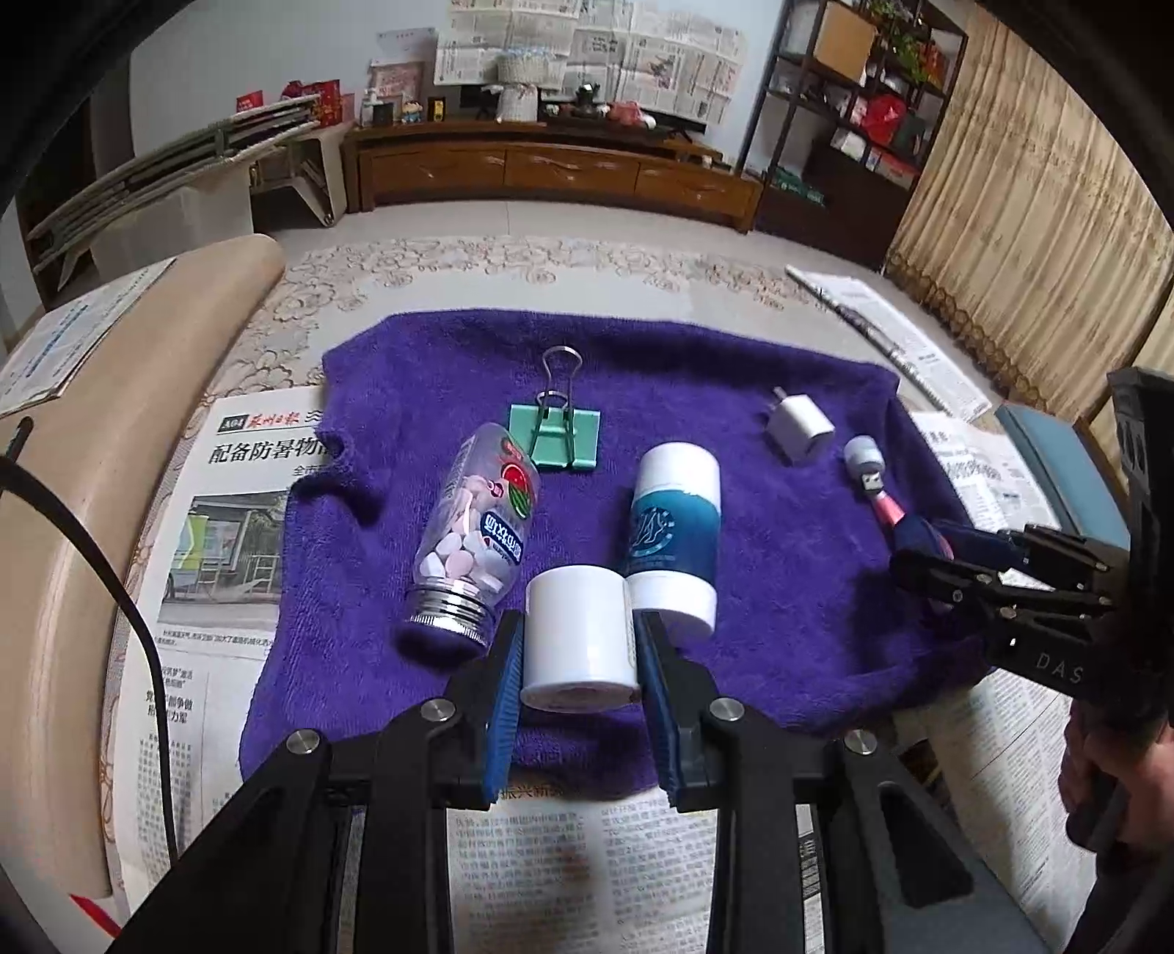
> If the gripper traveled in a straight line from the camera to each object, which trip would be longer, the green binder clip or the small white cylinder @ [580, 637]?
the green binder clip
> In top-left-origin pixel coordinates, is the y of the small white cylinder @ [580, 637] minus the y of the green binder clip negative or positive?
positive
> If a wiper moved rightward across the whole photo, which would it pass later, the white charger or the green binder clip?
the white charger
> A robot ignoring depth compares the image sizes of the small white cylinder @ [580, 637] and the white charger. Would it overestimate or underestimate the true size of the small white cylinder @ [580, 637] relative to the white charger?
overestimate
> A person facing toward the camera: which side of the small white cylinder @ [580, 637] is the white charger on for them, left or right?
left
